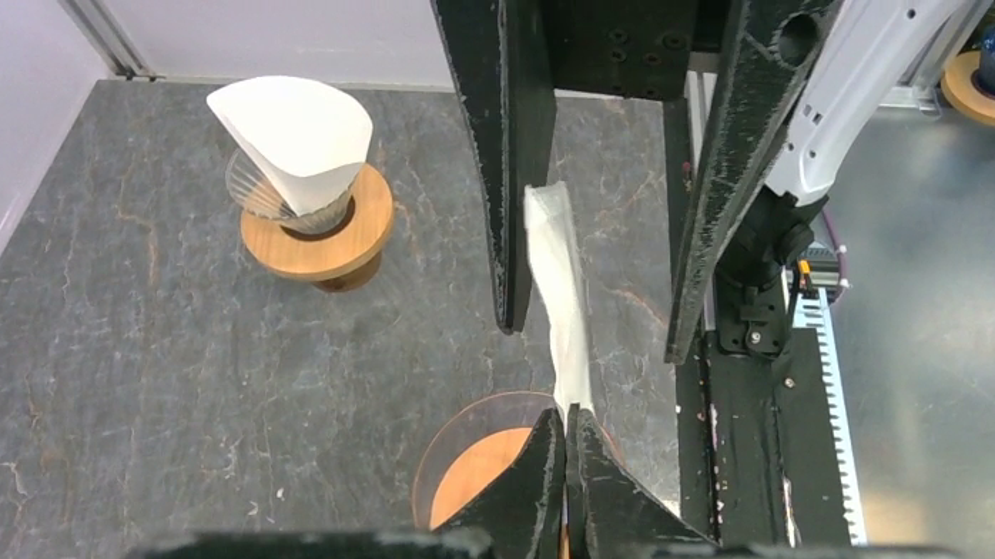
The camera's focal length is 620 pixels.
The remaining forward travel before the fingers are even with the coffee filter located at [559, 285] is 18 mm.
